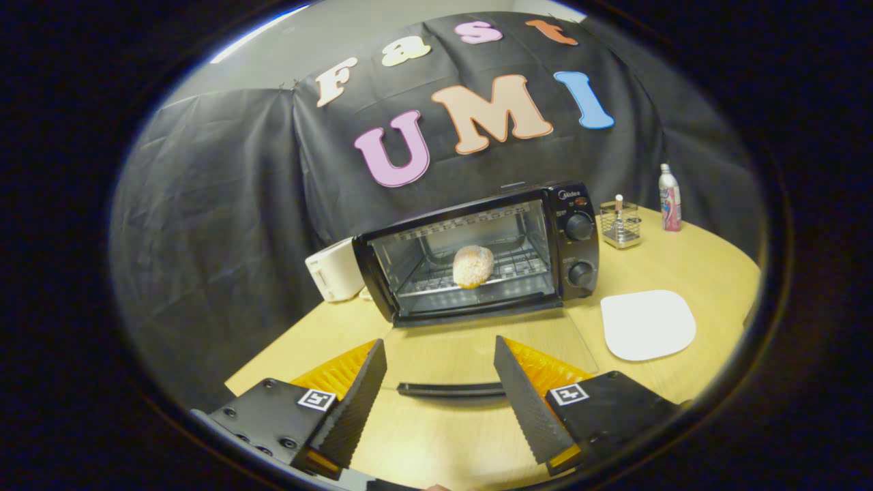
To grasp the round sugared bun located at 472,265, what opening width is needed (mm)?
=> 55mm
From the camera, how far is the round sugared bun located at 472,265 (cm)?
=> 29.4cm
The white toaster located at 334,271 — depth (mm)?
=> 555mm
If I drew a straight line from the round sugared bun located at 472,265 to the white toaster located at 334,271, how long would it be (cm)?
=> 42.3cm
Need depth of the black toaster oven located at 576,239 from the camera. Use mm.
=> 239mm
